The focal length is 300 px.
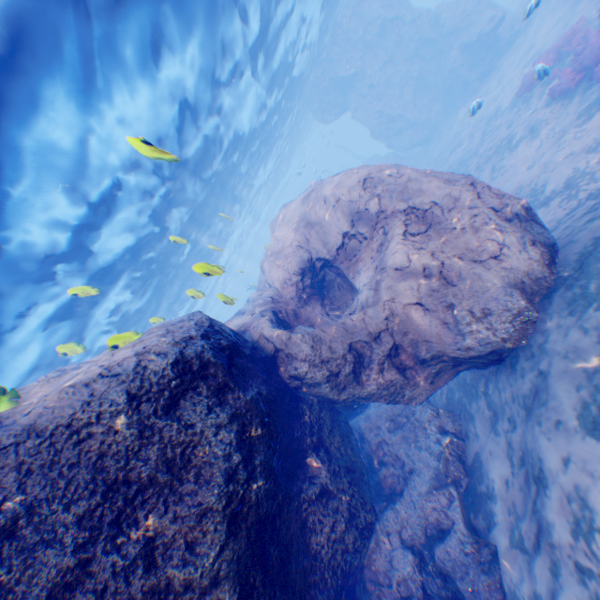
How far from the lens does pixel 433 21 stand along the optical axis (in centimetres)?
2411

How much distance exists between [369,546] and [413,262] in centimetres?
561

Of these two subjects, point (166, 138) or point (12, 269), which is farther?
point (166, 138)

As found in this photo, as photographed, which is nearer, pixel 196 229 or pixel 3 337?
pixel 3 337

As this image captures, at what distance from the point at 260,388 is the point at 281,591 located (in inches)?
96.9

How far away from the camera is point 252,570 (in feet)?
11.3

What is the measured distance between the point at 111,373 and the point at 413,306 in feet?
16.8

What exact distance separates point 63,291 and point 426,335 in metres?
13.0

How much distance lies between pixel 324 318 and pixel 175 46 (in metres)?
10.5

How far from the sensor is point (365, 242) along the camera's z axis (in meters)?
7.35

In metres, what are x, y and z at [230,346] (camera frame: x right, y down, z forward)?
(-1.08, 0.72, 4.66)

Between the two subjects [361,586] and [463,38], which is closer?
[361,586]

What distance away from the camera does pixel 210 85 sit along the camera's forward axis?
43.8ft

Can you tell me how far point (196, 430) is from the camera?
3666 mm

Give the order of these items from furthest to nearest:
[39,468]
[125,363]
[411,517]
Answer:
[411,517] → [125,363] → [39,468]

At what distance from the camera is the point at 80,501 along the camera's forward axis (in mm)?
3000

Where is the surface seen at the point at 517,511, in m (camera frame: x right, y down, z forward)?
(3.35, 3.25, 4.61)

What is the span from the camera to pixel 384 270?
6297 mm

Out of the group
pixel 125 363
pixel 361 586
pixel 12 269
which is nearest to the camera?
pixel 125 363

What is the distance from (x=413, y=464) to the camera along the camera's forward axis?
22.2ft

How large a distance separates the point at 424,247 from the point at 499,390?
119 inches

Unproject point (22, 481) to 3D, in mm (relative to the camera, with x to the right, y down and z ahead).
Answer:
(-2678, 1748, 2891)

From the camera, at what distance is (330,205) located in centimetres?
779
